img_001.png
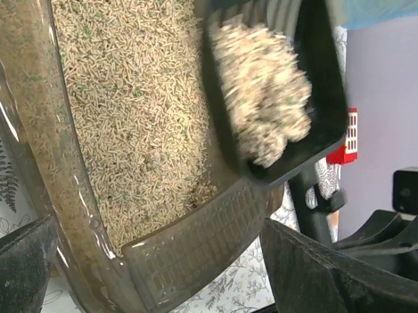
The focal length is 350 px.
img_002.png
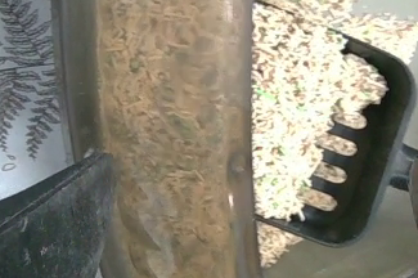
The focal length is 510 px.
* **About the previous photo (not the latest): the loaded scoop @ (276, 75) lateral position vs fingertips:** 0.067 m to the right.
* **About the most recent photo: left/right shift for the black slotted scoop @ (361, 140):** 0.050 m to the right.
